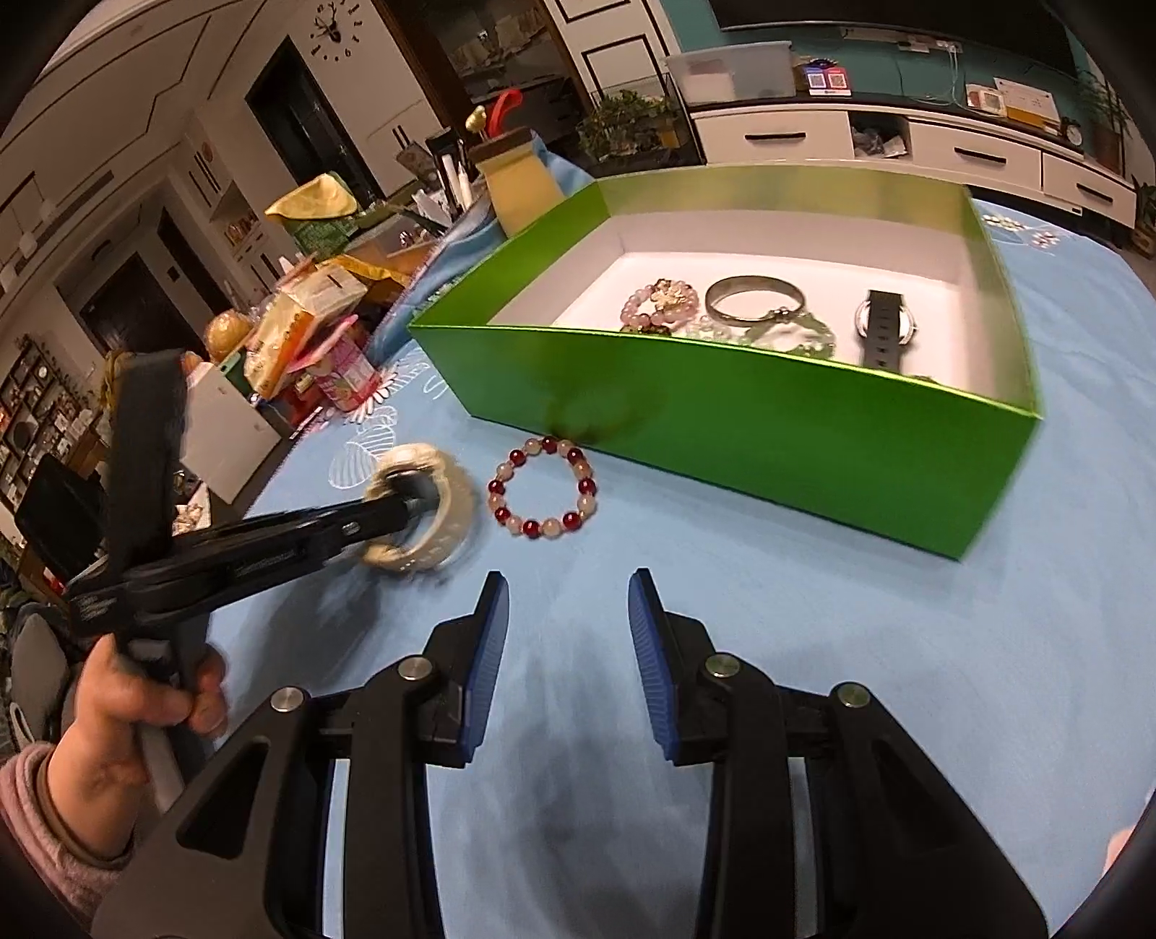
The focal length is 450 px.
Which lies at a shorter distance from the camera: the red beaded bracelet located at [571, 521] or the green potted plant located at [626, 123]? The red beaded bracelet.
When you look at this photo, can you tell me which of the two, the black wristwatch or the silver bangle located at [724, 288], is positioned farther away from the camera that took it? The silver bangle.
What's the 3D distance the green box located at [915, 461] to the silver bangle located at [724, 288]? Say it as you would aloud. Nineteen centimetres.
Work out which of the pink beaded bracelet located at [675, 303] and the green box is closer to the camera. The green box.
